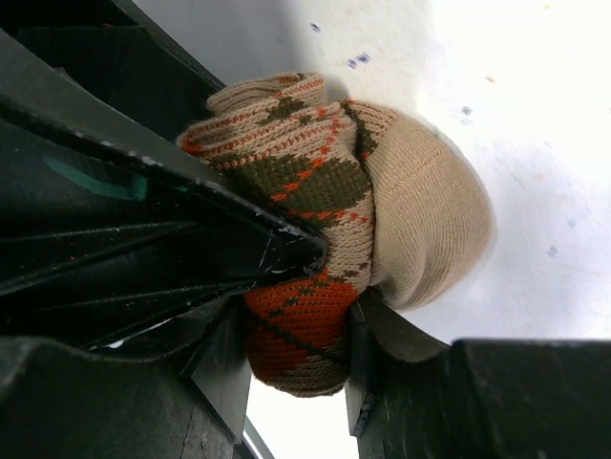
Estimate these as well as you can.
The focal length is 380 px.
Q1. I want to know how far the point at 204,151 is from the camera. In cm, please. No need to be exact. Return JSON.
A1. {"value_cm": 9}

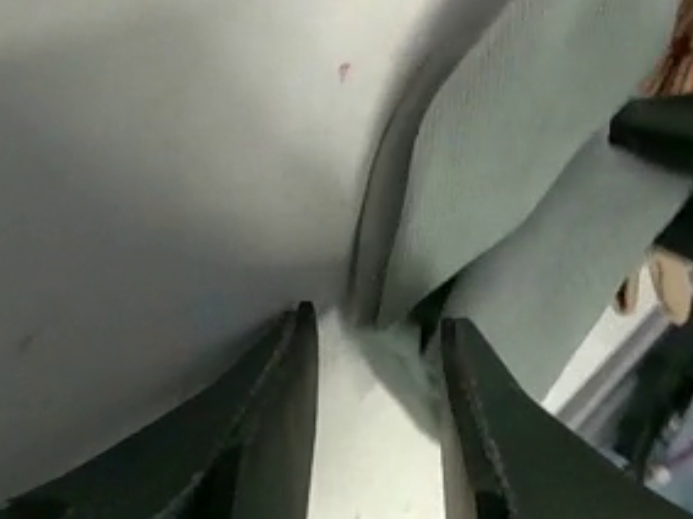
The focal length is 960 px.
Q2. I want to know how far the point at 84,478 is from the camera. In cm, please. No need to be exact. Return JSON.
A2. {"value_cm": 9}

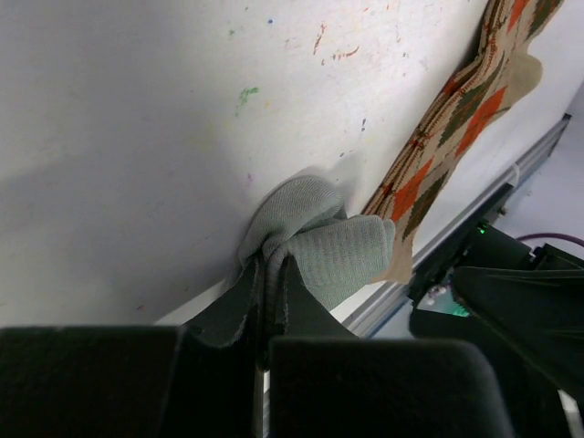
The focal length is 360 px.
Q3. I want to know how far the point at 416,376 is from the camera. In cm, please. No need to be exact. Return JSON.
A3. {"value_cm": 3}

